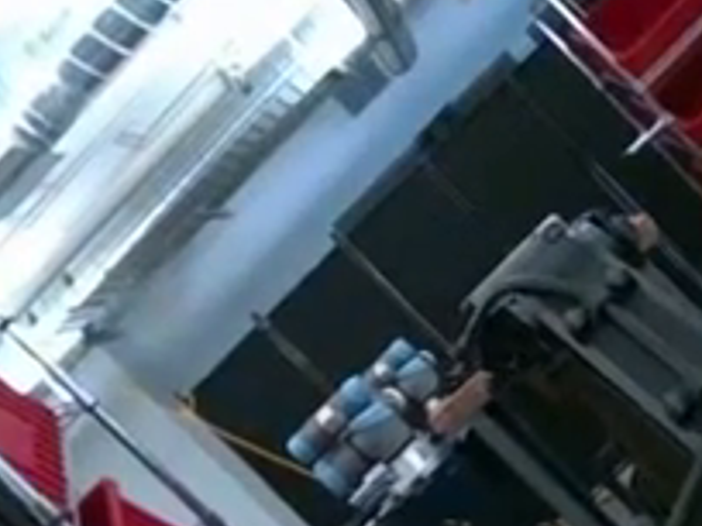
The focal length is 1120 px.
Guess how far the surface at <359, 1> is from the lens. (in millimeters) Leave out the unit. 4864
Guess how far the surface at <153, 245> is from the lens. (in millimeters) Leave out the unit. 4814
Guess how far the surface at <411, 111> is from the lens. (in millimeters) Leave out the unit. 4780
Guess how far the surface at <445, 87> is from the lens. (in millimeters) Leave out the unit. 4782
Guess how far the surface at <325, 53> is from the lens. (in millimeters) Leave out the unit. 4844
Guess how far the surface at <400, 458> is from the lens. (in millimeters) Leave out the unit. 2951
